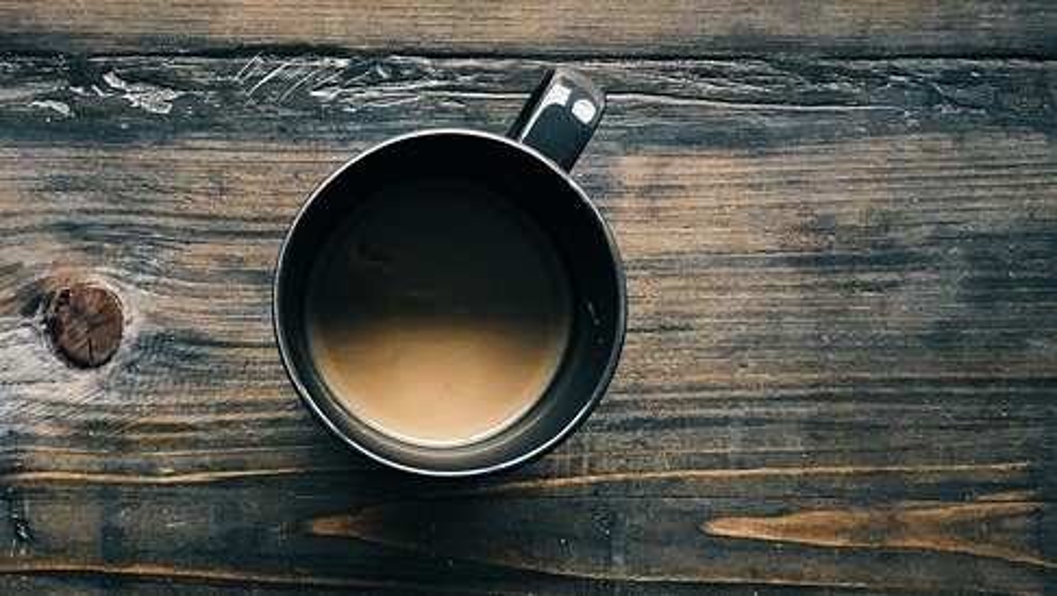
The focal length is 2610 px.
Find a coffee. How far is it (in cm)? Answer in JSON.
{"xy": [438, 312], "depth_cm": 67.4}
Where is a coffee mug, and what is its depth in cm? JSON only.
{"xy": [457, 294], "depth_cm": 67.5}
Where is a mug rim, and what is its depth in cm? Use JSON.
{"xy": [425, 468], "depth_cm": 64.8}
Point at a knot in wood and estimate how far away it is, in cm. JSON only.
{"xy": [88, 325], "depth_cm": 68.5}
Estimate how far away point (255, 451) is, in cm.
68.3
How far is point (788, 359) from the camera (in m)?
0.693
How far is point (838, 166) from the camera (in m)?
0.698
